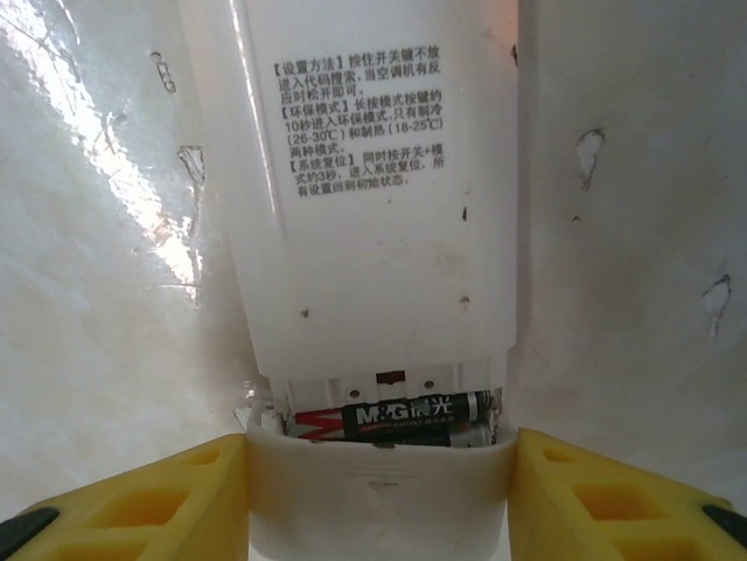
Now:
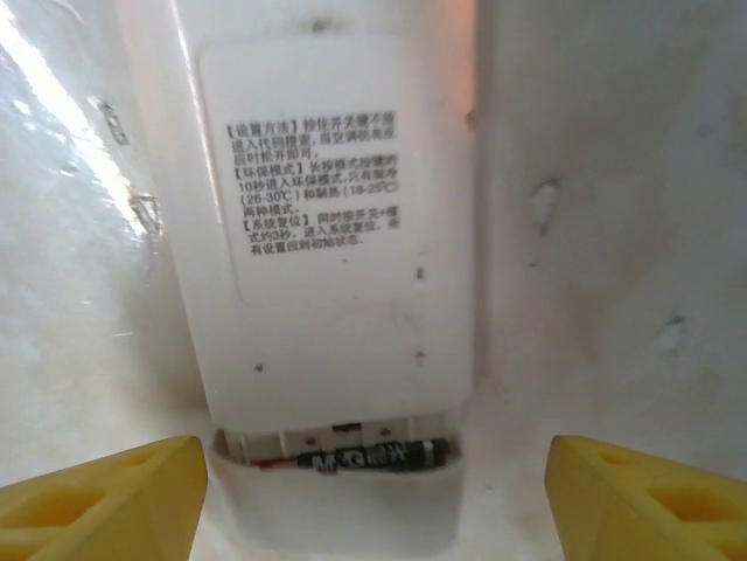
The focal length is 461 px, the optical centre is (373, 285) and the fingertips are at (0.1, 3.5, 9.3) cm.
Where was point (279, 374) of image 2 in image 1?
[325, 320]
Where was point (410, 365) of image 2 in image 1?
[454, 310]
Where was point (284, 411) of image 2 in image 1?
[329, 359]
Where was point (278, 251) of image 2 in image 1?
[324, 192]
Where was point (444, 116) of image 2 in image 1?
[488, 48]
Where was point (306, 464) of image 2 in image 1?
[351, 423]
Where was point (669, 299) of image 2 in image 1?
[716, 257]
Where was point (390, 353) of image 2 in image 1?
[435, 297]
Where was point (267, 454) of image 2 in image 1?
[312, 405]
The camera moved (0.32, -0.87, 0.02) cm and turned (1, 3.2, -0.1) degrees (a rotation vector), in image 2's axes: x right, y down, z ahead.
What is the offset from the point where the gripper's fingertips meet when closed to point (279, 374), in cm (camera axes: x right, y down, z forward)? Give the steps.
In image 1: (325, 320)
Lens distortion: small
Without the rotation = (325, 320) rotated by (-1, -3.2, 0.1) degrees = (299, 328)
Parallax in y = 328 - 374 = -46 px
Pixels from centre = 328 - 285 = 43 px
Depth = (focal length × move down - pixels from centre × move ahead) / parallax = (461 × (-0.87) - 43 × 0.02) / (-46) = (-401.07 - 0.86) / (-46) = -401.93 / (-46) = 8.7 cm
Right of the camera = (x - centre x) × depth / focal length = (279 - 373) × 8.7 / 461 = -1.8 cm
Down from the camera = (y - centre y) × depth / focal length = (374 - 285) × 8.7 / 461 = 1.7 cm
Offset = (right, down, depth) - fingertips = (-1.8, 1.7, 8.7) - (0.1, 3.5, 9.3) = (-1.9, -1.8, -0.6) cm
Would the fingertips close on that exact spot? no
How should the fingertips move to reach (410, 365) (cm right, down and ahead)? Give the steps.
In image 1: (454, 310)
Lens distortion: small
Without the rotation = (454, 310) rotated by (-1, -3.2, 0.1) degrees = (428, 318)
Parallax in y = 318 - 365 = -47 px
Pixels from centre = 318 - 285 = 33 px
Depth = (focal length × move down - pixels from centre × move ahead) / parallax = (461 × (-0.87) - 33 × 0.02) / (-47) = (-401.07 - 0.66) / (-47) = -401.73 / (-47) = 8.5 cm
Right of the camera = (x - centre x) × depth / focal length = (410 - 373) × 8.5 / 461 = 0.7 cm
Down from the camera = (y - centre y) × depth / focal length = (365 - 285) × 8.5 / 461 = 1.5 cm
Offset = (right, down, depth) - fingertips = (0.7, 1.5, 8.5) - (0.1, 3.5, 9.3) = (0.6, -2.0, -0.8) cm
Would the fingertips close on that exact spot? no
